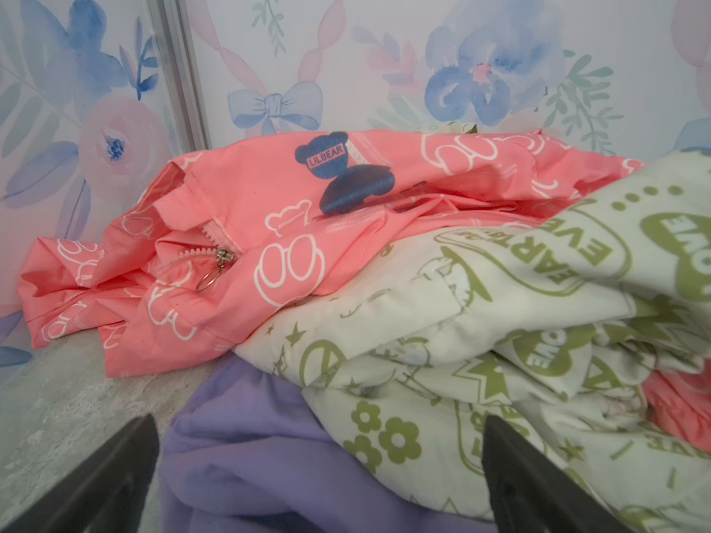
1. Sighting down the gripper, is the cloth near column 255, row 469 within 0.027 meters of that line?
No
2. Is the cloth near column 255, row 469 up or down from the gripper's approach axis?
Down
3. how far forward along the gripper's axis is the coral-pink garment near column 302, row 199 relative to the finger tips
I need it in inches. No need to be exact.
6 inches
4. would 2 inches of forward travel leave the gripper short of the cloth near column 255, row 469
No
